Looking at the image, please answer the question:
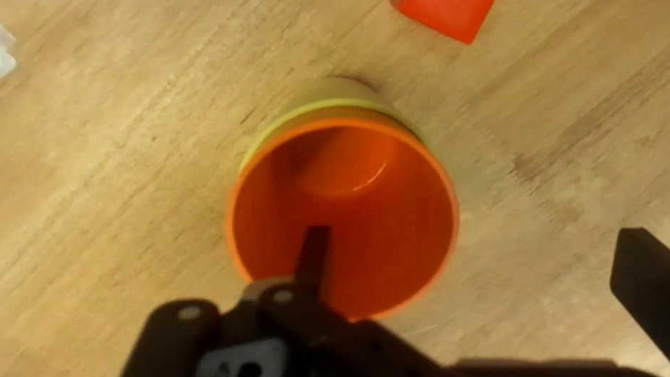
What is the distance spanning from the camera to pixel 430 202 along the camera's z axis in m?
0.196

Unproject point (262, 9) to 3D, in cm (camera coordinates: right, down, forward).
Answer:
(-3.3, -8.2, 24.3)

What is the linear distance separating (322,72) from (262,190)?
0.249 ft

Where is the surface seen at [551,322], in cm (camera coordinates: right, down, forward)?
(13.8, 8.5, 32.6)

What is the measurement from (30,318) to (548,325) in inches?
12.16

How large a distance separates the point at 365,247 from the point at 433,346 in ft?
0.465

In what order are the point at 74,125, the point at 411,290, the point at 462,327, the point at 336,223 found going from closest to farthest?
the point at 411,290 < the point at 336,223 < the point at 74,125 < the point at 462,327

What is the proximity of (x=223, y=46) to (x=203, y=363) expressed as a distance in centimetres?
18.1

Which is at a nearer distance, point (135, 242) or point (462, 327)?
point (135, 242)

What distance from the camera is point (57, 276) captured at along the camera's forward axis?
301mm

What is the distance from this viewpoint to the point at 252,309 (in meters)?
0.119

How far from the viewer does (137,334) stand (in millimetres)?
319

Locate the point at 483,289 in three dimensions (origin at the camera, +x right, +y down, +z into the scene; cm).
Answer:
(9.0, 6.1, 31.4)

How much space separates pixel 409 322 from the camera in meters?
0.322

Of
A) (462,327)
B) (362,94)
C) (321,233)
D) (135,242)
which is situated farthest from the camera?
(462,327)

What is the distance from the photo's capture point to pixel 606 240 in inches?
11.86

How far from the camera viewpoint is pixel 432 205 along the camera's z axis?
194 mm

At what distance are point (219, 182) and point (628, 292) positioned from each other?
20.0 centimetres

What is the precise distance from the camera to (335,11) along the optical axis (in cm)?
24.4

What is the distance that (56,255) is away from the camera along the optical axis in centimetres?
29.5

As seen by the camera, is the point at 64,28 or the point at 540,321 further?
the point at 540,321

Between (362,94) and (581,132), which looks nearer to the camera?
(362,94)

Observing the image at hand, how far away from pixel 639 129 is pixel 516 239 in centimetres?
8.9
